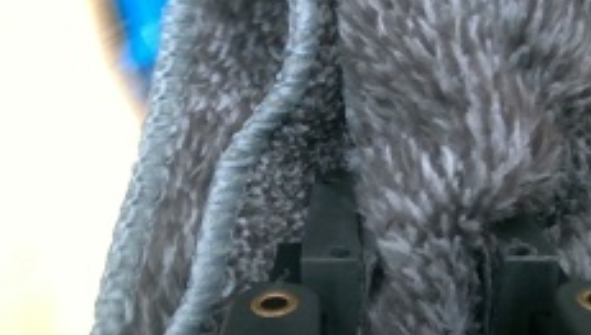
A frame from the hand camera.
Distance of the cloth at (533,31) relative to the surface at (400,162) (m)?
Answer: 0.028
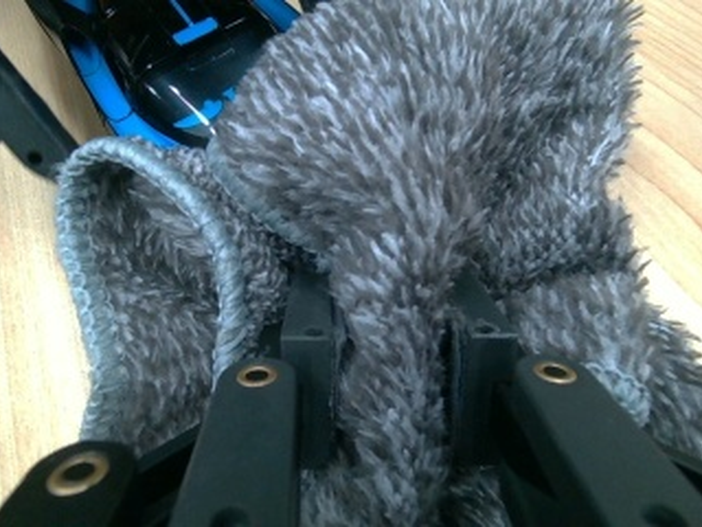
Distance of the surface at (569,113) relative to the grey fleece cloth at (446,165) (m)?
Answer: 0.030
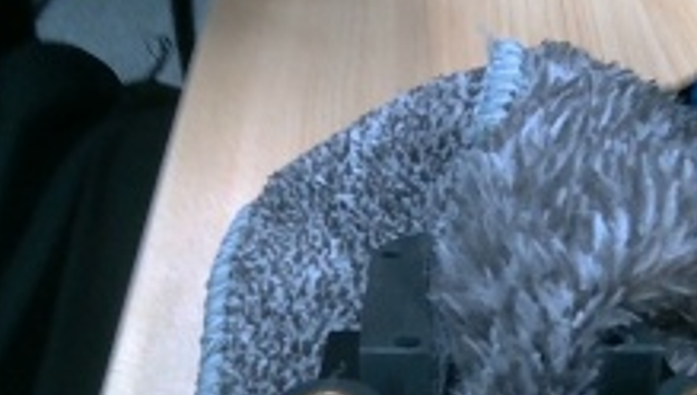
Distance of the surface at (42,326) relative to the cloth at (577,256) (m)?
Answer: 0.203
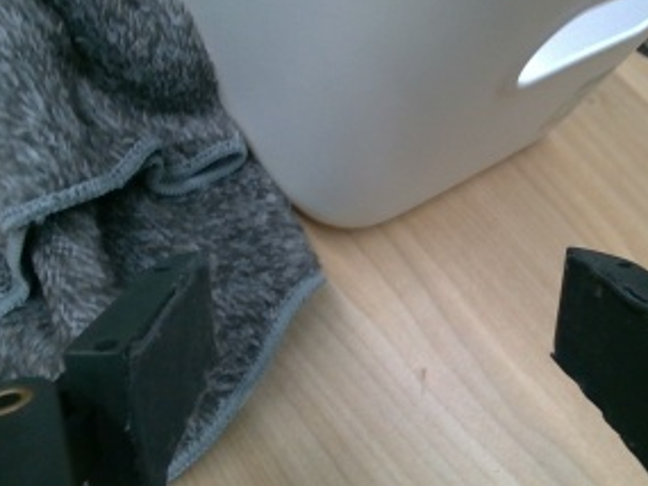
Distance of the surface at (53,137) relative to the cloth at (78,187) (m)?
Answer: 0.018
